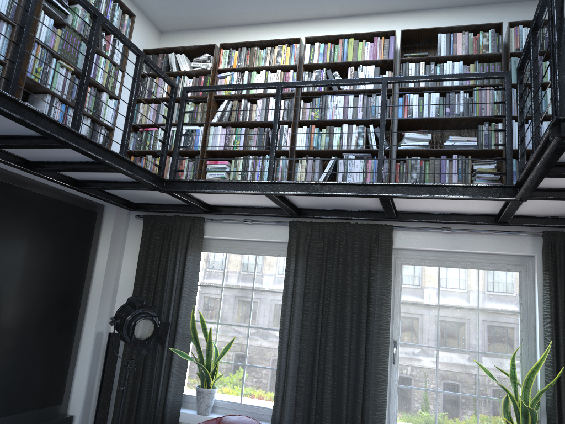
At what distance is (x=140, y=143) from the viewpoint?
4969mm

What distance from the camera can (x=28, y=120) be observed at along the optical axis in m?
2.66

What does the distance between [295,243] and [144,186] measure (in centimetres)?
142

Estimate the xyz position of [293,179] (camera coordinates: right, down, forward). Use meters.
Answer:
(0.10, -0.11, 4.42)

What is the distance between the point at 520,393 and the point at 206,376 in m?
2.60

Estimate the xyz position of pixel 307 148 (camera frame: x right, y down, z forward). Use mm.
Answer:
(228, -400, 4437)

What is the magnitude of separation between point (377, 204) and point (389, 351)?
127cm

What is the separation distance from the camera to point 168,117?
4.07 metres

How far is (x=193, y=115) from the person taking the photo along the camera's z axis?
4895 millimetres

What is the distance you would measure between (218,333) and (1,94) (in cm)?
299

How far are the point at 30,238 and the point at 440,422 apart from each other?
3660 millimetres

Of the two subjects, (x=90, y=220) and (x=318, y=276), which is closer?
(x=318, y=276)

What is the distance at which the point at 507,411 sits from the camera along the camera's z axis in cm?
371

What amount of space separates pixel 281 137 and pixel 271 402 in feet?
7.89

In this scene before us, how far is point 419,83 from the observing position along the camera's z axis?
4.31 meters

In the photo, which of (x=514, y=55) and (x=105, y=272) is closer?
(x=514, y=55)

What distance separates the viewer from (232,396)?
14.7 feet

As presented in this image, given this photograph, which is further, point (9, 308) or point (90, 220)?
point (90, 220)

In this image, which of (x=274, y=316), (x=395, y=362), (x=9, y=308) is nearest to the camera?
(x=9, y=308)

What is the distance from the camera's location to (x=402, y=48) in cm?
461

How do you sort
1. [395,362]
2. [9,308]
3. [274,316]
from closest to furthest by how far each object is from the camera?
[9,308], [395,362], [274,316]

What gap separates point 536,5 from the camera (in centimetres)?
444

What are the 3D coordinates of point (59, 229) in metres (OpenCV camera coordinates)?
(-1.97, 0.33, 4.31)
